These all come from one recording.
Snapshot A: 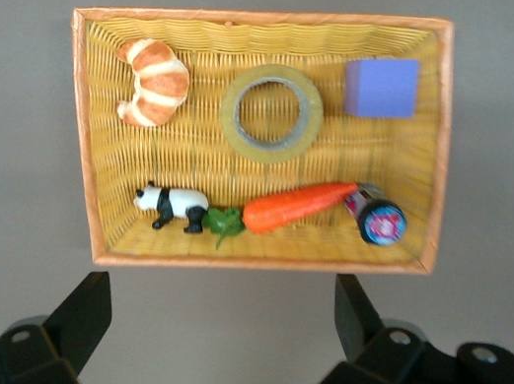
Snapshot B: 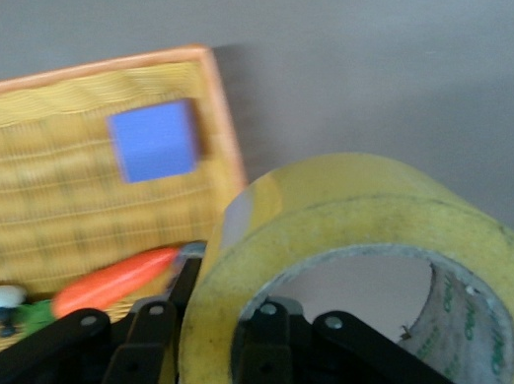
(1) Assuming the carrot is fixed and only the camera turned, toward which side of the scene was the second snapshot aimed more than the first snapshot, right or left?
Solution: Right.
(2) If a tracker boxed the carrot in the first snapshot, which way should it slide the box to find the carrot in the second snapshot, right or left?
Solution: Left.
